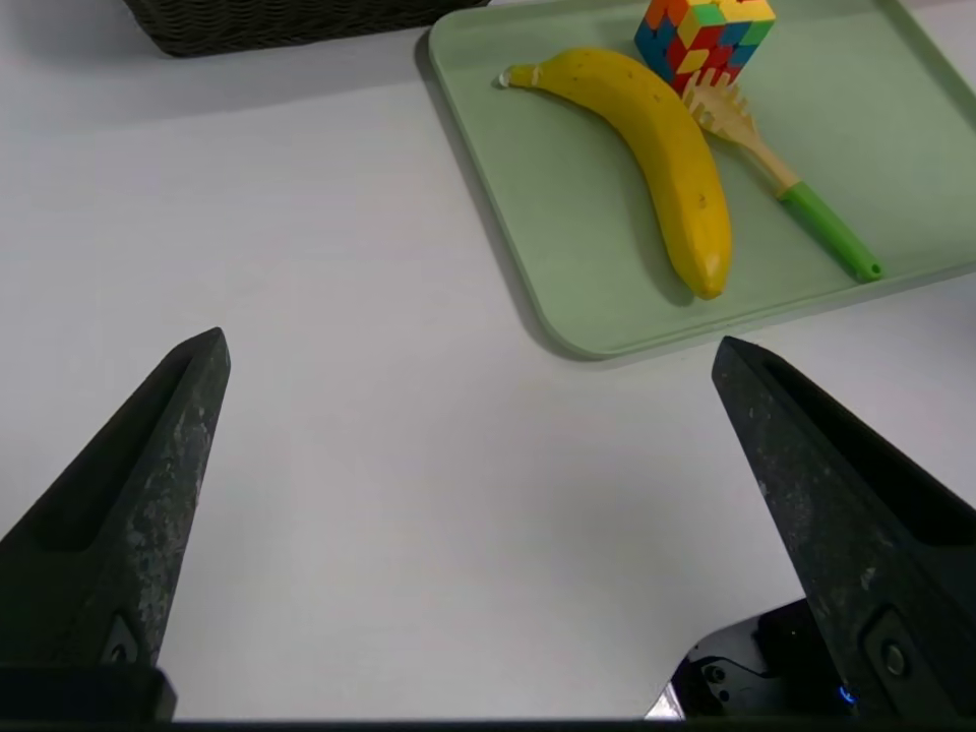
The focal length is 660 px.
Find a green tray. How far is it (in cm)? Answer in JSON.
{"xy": [879, 125], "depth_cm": 45.7}
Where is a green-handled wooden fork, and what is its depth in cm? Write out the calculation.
Position in the image: (717, 103)
Endpoints: (695, 76), (858, 279)
Size in the image = √((858 - 695)² + (279 - 76)²) = 260 px
True size ≈ 17.0 cm
Distance = focal length × true size / size in the image = 660 × 17.0 / 260 = 43.2 cm
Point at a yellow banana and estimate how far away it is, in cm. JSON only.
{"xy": [595, 77], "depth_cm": 40.6}
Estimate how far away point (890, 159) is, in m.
0.445
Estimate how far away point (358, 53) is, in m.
0.435
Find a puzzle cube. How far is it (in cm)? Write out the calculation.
Position in the image: (698, 34)
Endpoints: (637, 47), (756, 47)
Size in the image = 756 - 637 = 119 px
True size ≈ 7.5 cm
Distance = focal length × true size / size in the image = 660 × 7.5 / 119 = 41.6 cm
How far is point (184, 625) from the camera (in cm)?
28.6
